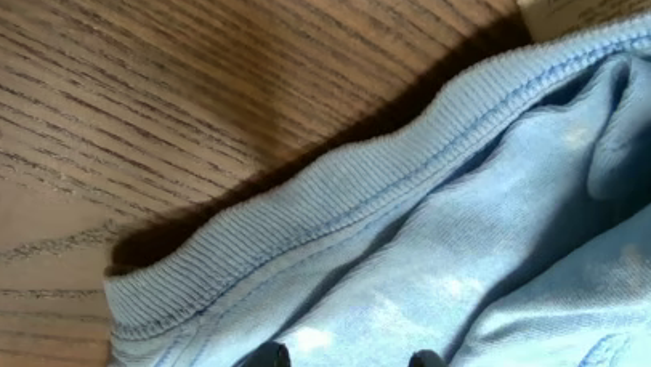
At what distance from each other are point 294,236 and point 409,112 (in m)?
0.038

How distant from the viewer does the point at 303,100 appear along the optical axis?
10.5 cm

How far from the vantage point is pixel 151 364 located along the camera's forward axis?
0.447 ft

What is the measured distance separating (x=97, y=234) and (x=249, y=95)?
47mm

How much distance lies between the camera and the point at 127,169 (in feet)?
0.356

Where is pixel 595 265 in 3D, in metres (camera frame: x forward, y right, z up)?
(0.115, 0.062, -0.019)

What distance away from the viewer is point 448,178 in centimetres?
11.4

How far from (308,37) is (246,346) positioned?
0.081m

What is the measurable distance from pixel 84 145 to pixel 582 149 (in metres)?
0.103

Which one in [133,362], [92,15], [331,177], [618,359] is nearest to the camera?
[92,15]

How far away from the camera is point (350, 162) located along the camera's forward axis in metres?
0.109

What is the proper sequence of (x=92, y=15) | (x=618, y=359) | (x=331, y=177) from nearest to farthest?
(x=92, y=15), (x=331, y=177), (x=618, y=359)

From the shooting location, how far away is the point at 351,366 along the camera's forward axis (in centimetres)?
14.5

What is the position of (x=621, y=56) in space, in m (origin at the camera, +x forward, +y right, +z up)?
(0.096, 0.056, 0.024)

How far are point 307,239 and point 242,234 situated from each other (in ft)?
0.047

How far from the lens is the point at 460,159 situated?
110mm

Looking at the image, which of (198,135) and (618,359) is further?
(618,359)

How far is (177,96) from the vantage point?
0.332ft

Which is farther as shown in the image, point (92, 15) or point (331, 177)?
point (331, 177)

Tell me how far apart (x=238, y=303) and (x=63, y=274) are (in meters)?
0.040

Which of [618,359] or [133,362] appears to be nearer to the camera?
[133,362]

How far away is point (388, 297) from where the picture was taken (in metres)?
0.130

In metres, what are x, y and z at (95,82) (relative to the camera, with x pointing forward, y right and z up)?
(0.098, -0.042, 0.019)
